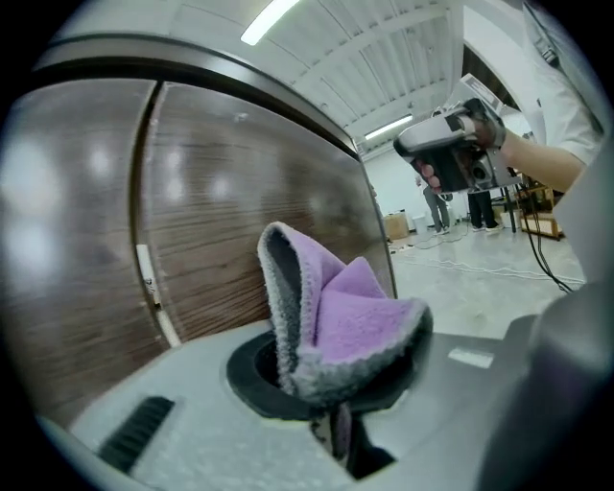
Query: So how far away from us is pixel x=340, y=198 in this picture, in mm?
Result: 195 mm.
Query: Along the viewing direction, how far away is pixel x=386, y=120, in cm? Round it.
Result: 271 cm.
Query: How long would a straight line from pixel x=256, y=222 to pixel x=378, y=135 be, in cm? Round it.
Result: 491 cm.
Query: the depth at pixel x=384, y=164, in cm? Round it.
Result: 394 cm.
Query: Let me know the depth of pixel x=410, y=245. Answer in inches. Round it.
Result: 90 in.
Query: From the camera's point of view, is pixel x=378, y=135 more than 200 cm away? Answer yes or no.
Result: Yes.
